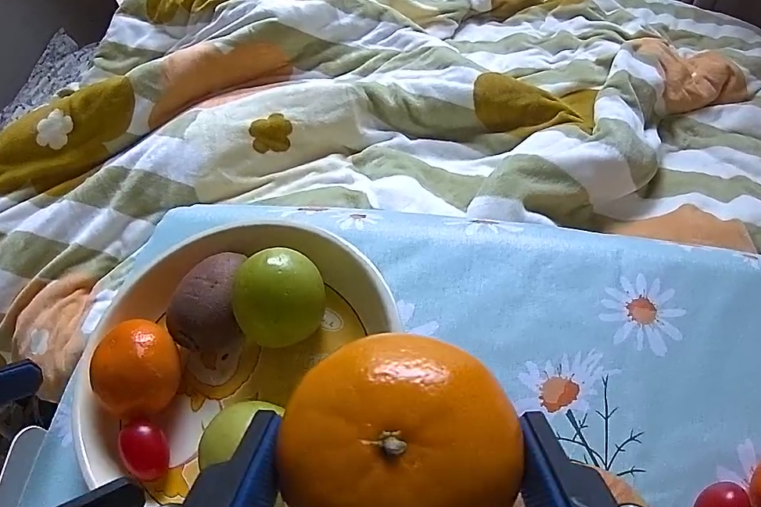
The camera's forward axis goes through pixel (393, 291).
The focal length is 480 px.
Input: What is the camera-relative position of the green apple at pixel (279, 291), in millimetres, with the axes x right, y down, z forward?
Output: (-59, -5, 238)
